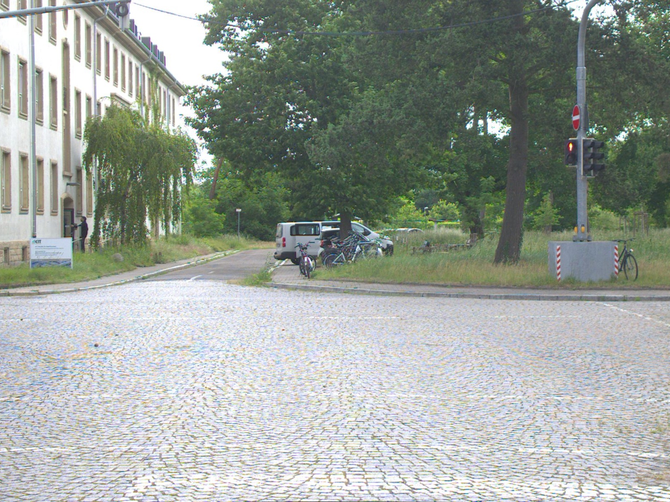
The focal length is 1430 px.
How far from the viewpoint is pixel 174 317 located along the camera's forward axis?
930 inches

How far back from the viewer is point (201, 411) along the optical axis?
11.6 meters

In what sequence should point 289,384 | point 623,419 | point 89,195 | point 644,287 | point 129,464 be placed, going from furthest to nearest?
point 89,195 > point 644,287 > point 289,384 > point 623,419 > point 129,464

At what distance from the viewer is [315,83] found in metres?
51.3

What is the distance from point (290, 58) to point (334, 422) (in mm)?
41352

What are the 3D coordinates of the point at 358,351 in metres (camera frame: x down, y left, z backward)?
(1.19, -0.28, -17.18)

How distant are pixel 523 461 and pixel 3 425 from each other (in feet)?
13.6

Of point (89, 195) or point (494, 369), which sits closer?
point (494, 369)

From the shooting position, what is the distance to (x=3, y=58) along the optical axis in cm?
4760

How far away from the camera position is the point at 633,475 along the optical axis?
9013mm

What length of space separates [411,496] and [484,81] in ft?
94.1

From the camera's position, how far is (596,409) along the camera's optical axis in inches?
474

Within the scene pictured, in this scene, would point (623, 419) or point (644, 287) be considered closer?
point (623, 419)

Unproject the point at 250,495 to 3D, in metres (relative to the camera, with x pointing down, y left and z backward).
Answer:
(1.37, 0.48, -8.09)

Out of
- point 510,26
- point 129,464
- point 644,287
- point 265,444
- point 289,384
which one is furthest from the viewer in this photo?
point 510,26

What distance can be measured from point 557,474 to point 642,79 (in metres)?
28.0

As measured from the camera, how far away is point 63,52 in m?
58.0

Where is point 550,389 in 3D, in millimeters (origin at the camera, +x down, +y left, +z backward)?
(1290, -2024, -13469)

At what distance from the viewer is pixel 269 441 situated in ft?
32.8

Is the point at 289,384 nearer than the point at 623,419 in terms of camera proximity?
No

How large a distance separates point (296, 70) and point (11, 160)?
10336 mm

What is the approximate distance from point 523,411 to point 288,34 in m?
44.8

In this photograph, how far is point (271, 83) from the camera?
51515 mm
